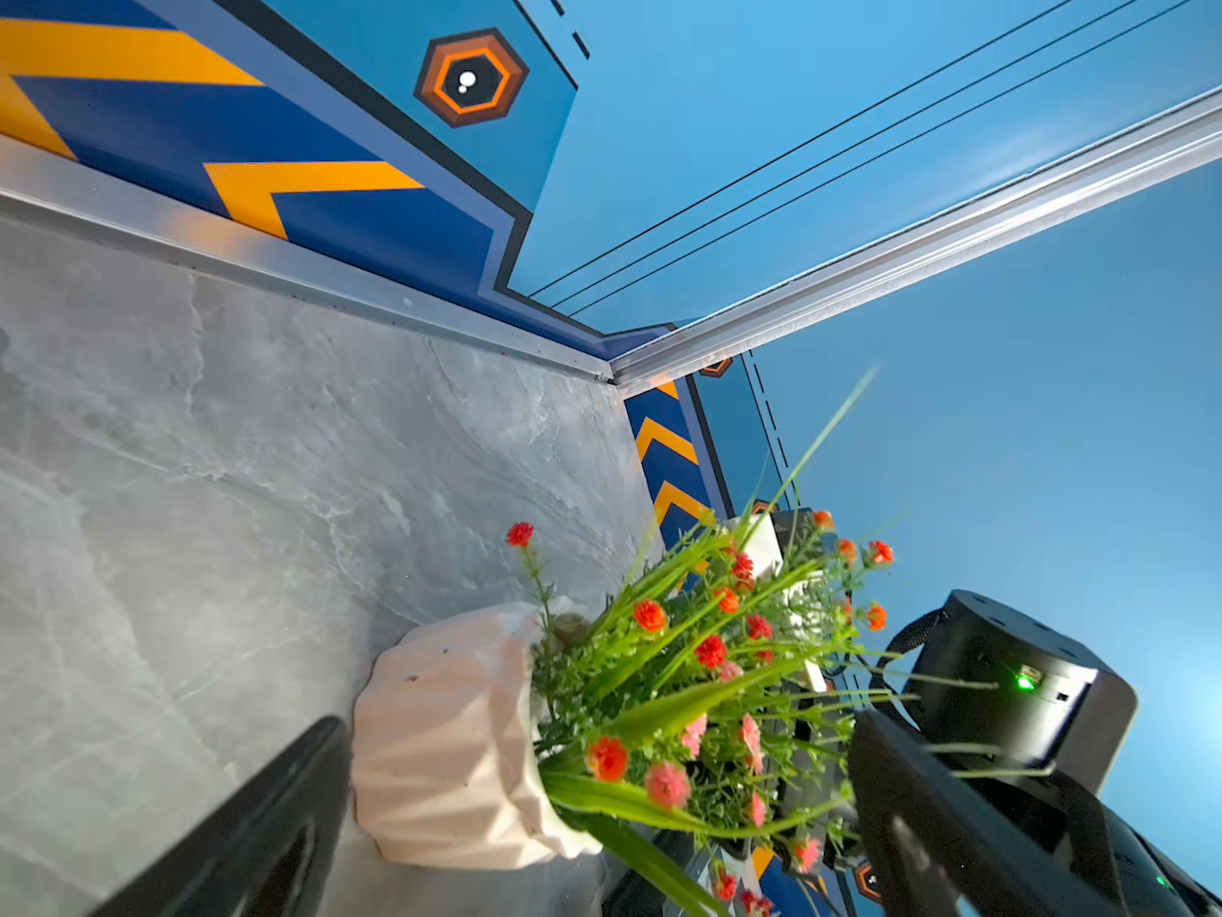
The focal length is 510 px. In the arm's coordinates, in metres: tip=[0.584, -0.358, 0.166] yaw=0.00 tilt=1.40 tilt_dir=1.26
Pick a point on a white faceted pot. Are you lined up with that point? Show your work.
White faceted pot: at (454, 807)
Spot straight below the gripper: (159, 815)
Gap right in the image ≈ 0.066 m
Gap up in the image ≈ 0.008 m
Image right, in the arm's axes = (cos(yaw), sin(yaw)) = (cos(0.00), sin(0.00)) = (1.000, 0.000)
Image up, in the arm's axes = (-sin(yaw), cos(yaw)) = (0.000, 1.000)
Move = gap right * image right + gap up * image up = 0.066 * (1.000, 0.000) + 0.008 * (0.000, 1.000) = (0.066, 0.008) m
Target = tip + move = (0.584, -0.358) + (0.066, 0.008) = (0.650, -0.350) m
Length of the move = sqrt(0.066^2 + 0.008^2) = 0.066 m
Lined up (within 0.02 m)? 0.066 >= 0.02, so no
